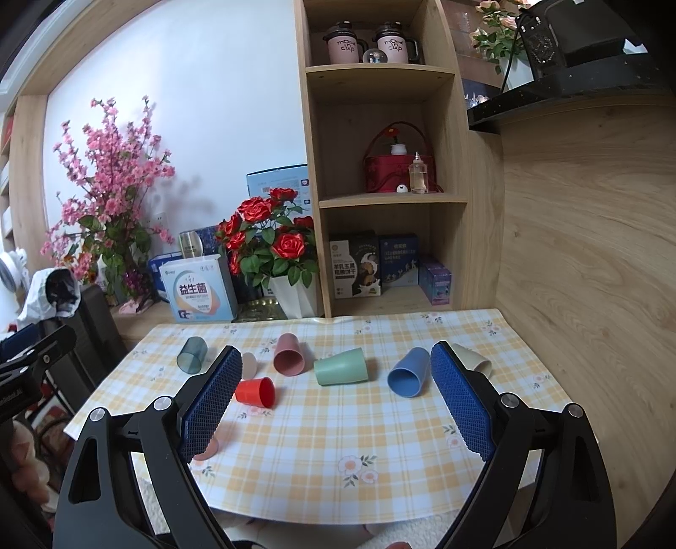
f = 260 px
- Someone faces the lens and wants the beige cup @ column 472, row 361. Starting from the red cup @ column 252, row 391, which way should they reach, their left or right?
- Left.
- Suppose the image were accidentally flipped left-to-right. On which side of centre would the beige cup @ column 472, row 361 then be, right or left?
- Left.
